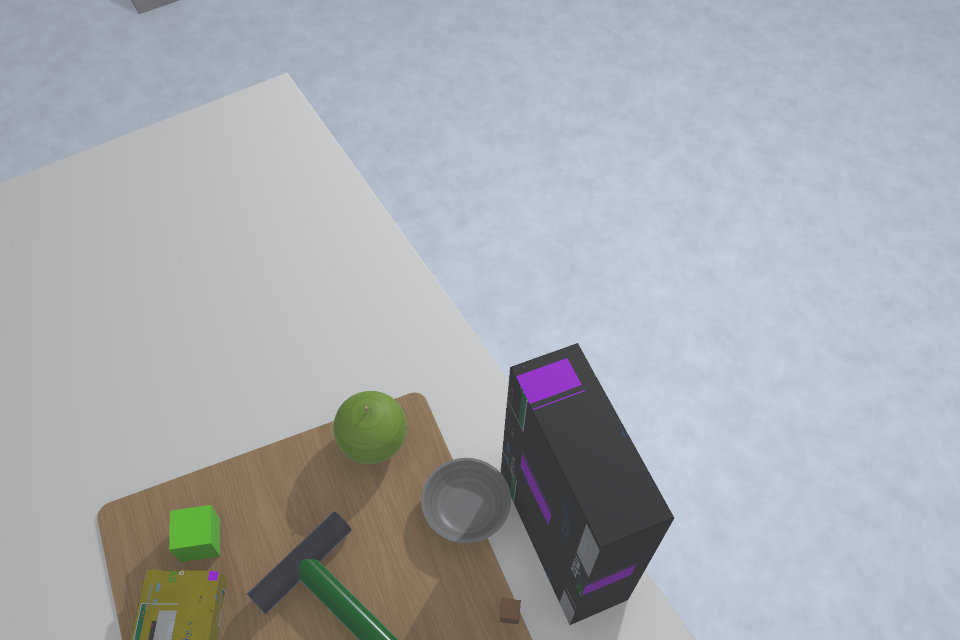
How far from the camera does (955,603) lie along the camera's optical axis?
5.734ft

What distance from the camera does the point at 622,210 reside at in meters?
2.272

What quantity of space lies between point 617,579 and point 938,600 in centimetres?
129.8

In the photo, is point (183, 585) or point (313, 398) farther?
point (313, 398)

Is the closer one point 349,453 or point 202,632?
point 202,632

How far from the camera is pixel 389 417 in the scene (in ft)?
2.917

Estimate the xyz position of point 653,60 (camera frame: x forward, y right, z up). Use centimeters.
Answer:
(257.8, 50.1, 75.0)

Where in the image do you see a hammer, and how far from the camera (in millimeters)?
(319,581), 838 millimeters

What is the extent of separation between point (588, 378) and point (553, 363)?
0.032m

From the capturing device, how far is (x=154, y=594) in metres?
0.824

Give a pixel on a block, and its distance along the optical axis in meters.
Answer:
(194,533), 0.847 meters

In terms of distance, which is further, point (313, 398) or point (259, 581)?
point (313, 398)

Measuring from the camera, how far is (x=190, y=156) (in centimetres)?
116.1

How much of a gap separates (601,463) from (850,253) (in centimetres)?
174.7

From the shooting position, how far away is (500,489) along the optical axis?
2.959 ft

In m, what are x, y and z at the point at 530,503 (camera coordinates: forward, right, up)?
(0.836, 0.047, -0.172)

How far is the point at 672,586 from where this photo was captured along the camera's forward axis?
175.6cm

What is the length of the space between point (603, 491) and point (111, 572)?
1.641ft

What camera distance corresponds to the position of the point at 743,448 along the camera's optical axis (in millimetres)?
1920
